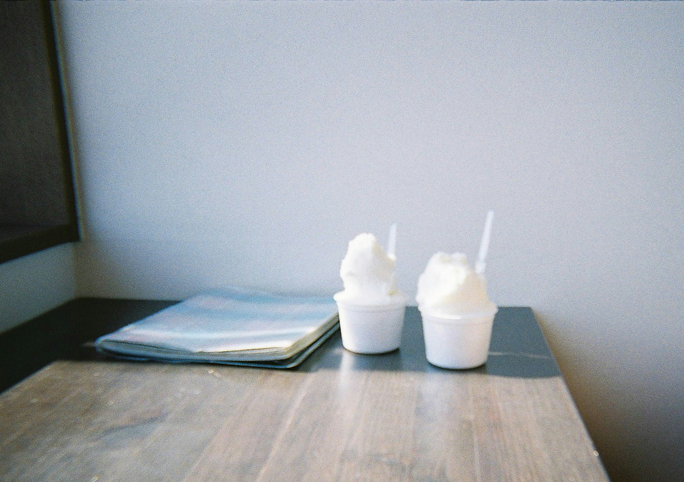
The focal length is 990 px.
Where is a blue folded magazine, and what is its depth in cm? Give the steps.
Location: (228, 329)
Opposite edges: (95, 342), (337, 321)
Span in the image = sqrt((337 - 95)^2 + (342 - 321)^2) = 243 px
Actual span: about 25.5 cm
Depth = focal length * actual span / span in the image = 990 * 25.5 / 243 = 103.9 cm
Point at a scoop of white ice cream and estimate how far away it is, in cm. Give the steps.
Location: (452, 288)
Opposite edges: (421, 274), (496, 309)
Span in the image = sqrt((496 - 421)^2 + (309 - 274)^2) = 83 px
Actual span: about 7.8 cm
Depth = focal length * actual span / span in the image = 990 * 7.8 / 83 = 93.0 cm
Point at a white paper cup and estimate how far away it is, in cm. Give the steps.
Location: (457, 340)
Opposite edges: (425, 341), (490, 338)
Span in the image = sqrt((490 - 425)^2 + (341 - 338)^2) = 65 px
Actual span: about 6.3 cm
Depth = focal length * actual span / span in the image = 990 * 6.3 / 65 = 96.0 cm
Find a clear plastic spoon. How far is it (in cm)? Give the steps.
Location: (484, 245)
Opposite edges: (479, 273), (491, 210)
Span in the image = sqrt((491 - 479)^2 + (273 - 210)^2) = 64 px
Actual span: about 7.6 cm
Depth = focal length * actual span / span in the image = 990 * 7.6 / 64 = 117.6 cm
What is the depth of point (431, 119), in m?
1.155
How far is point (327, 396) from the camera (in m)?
0.897
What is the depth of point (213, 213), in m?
1.230
